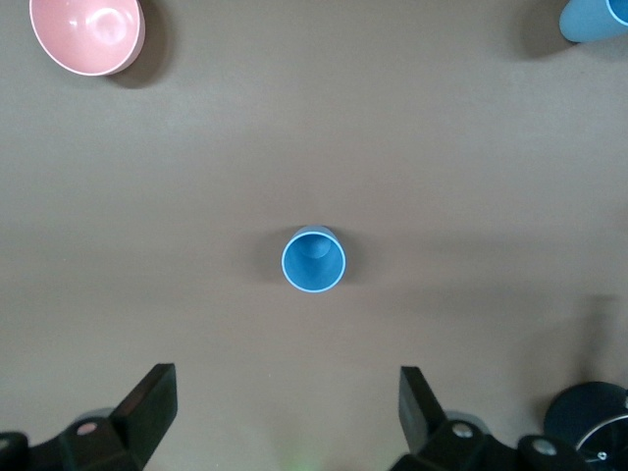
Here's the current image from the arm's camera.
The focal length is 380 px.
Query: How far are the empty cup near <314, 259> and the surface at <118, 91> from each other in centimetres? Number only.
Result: 36.8
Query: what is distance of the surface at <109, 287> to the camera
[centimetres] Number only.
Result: 60.0
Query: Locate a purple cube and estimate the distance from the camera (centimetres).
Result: No purple cube in view
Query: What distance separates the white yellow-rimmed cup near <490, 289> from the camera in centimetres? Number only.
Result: No white yellow-rimmed cup in view
